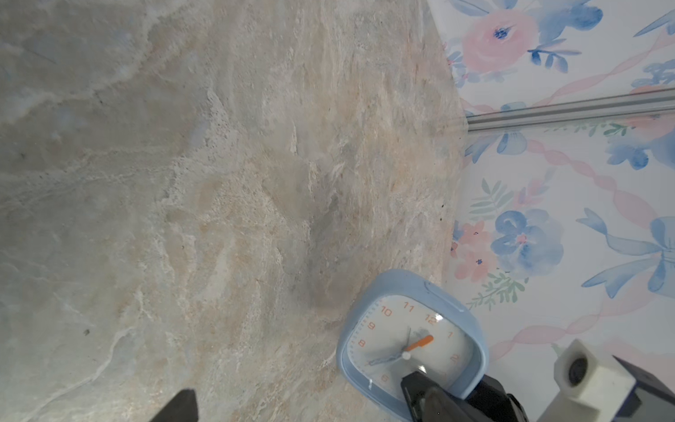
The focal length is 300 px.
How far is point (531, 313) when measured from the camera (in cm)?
68.7

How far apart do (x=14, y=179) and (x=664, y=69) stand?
3.046 ft

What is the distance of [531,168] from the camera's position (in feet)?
2.55

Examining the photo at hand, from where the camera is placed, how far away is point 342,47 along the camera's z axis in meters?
0.31

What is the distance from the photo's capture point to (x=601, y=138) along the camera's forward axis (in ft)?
2.38

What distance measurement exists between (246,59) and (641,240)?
0.80 metres

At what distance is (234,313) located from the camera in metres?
0.21

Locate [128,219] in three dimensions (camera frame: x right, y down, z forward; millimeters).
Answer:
(-111, 4, 149)

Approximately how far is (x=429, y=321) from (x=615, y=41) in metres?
0.66

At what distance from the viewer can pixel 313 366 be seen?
0.30m

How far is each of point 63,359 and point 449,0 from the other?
66.2cm

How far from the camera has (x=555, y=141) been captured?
77.1 cm

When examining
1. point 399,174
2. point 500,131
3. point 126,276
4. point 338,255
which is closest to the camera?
point 126,276

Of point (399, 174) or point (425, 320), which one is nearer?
point (425, 320)

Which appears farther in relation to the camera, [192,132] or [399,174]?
[399,174]

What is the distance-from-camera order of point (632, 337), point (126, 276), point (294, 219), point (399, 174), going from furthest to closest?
point (632, 337) > point (399, 174) > point (294, 219) > point (126, 276)

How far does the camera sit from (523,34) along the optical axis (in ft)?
1.96

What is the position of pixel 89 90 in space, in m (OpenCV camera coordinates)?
(-0.118, -0.053, 0.135)

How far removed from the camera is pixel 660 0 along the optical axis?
51.7cm

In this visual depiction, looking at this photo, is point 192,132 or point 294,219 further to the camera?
point 294,219

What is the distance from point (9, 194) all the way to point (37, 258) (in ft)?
0.09

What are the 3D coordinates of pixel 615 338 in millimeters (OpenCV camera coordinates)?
(533, 232, 610)

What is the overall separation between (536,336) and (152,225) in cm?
77.6
